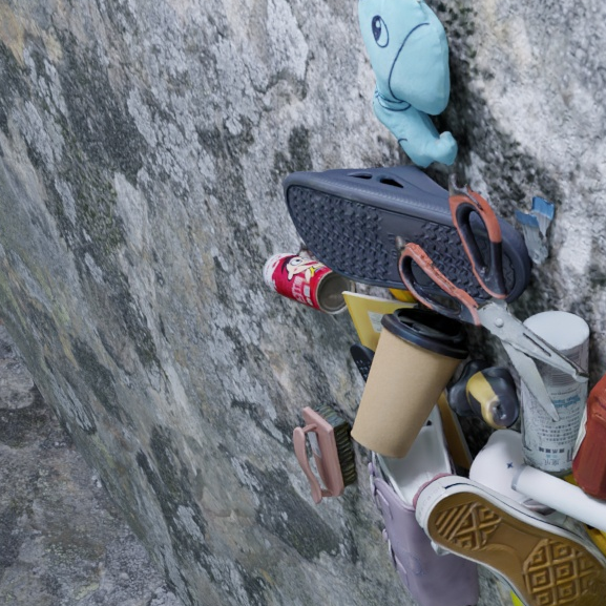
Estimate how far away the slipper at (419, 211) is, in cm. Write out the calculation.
Opposite edges: (288, 213), (525, 242)
True span across the line of sight ~ 22.4 cm
Apparent span = sqrt((525 - 288)**2 + (242 - 213)**2) = 239 px
Focal length ~ 960 px
Depth = focal length * true span / apparent span = 960 * 22.4 / 239 = 90.0 cm
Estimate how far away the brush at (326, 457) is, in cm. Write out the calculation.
Opposite edges: (308, 407), (320, 502)
True span across the line of sight ~ 13.2 cm
Apparent span = sqrt((320 - 308)**2 + (502 - 407)**2) = 96 px
Depth = focal length * true span / apparent span = 960 * 13.2 / 96 = 132.0 cm
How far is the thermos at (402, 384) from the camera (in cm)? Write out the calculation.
Opposite edges: (431, 310), (392, 458)
True span across the line of sight ~ 15.2 cm
Apparent span = sqrt((431 - 392)**2 + (458 - 310)**2) = 153 px
Depth = focal length * true span / apparent span = 960 * 15.2 / 153 = 95.4 cm
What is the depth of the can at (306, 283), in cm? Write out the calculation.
Opposite edges: (263, 269), (345, 304)
True span across the line of sight ~ 10.7 cm
Apparent span = sqrt((345 - 263)**2 + (304 - 269)**2) = 89 px
Depth = focal length * true span / apparent span = 960 * 10.7 / 89 = 115.4 cm
